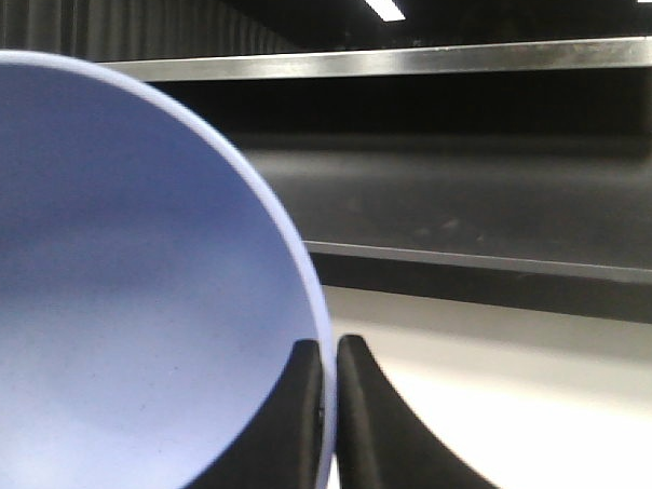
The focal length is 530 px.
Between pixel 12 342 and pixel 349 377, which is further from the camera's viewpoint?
pixel 12 342

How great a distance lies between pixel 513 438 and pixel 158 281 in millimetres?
272

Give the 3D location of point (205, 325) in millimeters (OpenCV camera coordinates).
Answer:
(-36, 24, 159)

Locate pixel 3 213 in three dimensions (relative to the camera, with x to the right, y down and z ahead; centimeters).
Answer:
(-9.2, -0.9, 15.3)

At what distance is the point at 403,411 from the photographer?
83 millimetres

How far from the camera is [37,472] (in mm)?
159

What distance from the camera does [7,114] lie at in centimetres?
13.3

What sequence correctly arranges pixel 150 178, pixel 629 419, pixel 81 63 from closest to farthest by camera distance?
pixel 81 63
pixel 150 178
pixel 629 419

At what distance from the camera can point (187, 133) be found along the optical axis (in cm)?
13.2

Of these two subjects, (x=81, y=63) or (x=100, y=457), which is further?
(x=100, y=457)

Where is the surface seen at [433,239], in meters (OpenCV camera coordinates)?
(0.067, -0.003, 0.329)

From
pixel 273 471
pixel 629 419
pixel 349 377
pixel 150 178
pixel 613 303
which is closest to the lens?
pixel 273 471

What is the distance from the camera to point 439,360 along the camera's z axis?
0.360m

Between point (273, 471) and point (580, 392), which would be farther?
point (580, 392)

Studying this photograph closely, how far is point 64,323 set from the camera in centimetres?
16.6

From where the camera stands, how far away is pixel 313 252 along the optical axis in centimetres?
35.4

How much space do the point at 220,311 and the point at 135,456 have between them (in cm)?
5.0

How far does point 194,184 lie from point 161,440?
0.253 ft

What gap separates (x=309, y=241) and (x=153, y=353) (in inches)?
7.98

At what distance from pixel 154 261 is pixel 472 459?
27.3 cm

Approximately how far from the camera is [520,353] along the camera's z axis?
34.3cm

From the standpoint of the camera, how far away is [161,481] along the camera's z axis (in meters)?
0.154

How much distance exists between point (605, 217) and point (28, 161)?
0.925 feet
